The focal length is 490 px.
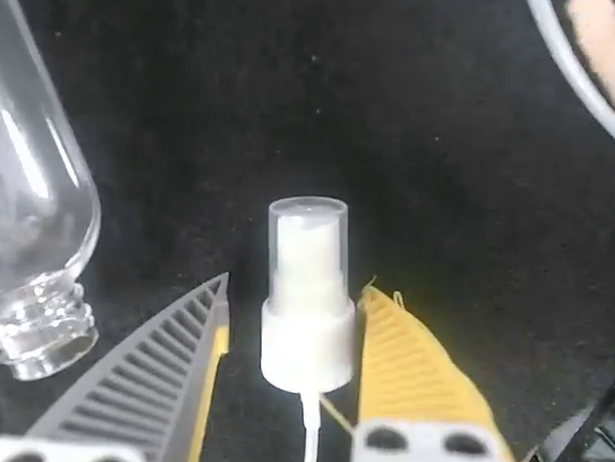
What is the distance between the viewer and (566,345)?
0.136m

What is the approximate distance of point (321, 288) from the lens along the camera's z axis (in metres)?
0.110

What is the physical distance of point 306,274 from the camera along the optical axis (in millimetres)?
109

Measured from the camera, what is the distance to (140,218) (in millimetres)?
127

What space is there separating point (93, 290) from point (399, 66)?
0.326ft

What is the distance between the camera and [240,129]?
0.121 meters

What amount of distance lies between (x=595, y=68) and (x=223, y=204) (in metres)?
0.095

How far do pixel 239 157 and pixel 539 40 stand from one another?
0.076 meters

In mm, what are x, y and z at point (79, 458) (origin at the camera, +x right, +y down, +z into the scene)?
(-32, 32, 69)

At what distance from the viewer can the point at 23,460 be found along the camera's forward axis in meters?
0.068

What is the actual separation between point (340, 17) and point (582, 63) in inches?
2.27

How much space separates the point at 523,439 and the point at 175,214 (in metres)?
0.118

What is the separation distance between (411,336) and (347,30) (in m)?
0.071

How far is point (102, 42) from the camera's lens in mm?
116

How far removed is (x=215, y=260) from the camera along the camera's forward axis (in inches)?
5.13

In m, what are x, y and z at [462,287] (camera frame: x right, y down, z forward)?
(0.041, 0.015, 0.132)

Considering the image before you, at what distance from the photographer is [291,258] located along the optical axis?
0.109m

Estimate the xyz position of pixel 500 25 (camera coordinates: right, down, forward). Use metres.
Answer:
(0.044, -0.047, 0.114)
